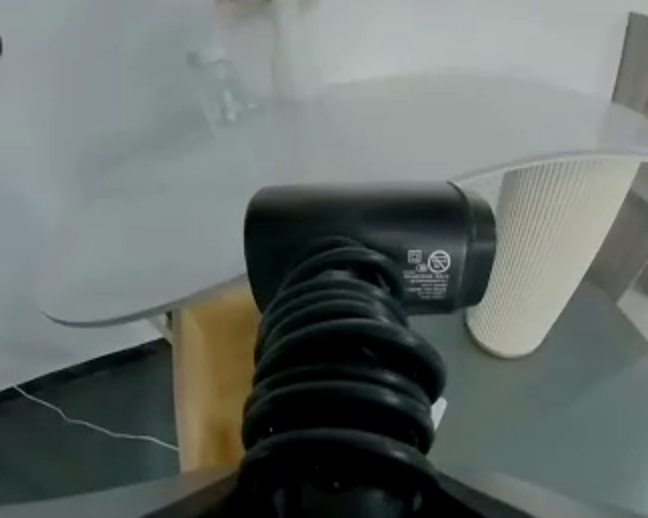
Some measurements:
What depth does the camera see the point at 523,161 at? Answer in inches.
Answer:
The depth is 12.2 in.
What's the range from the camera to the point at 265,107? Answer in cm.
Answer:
About 61.4 cm.
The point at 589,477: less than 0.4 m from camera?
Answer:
No
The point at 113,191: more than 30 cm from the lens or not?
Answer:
Yes
